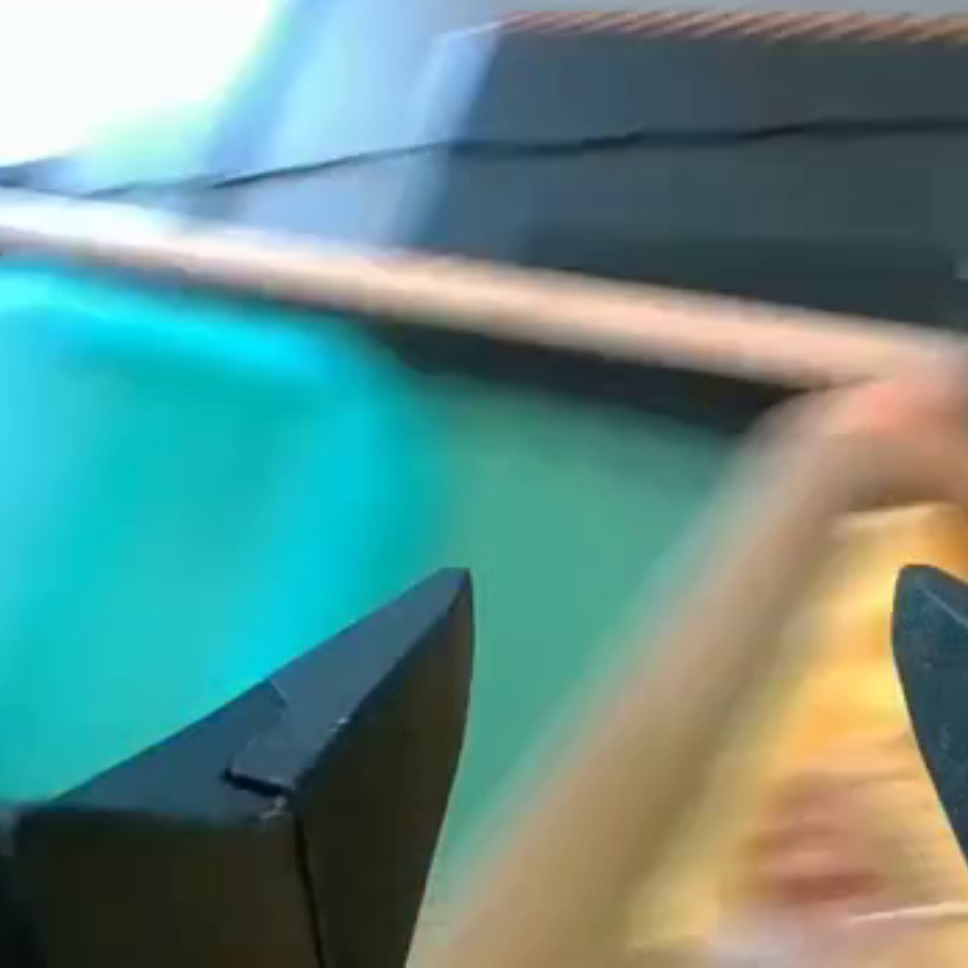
> tool tip to the yellow Maruchan packet, distance please
Roughly is fine.
0.14 meters
> Is the teal bin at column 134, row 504 within a radius of 0.2 meters around the gripper fingertips?
Nope
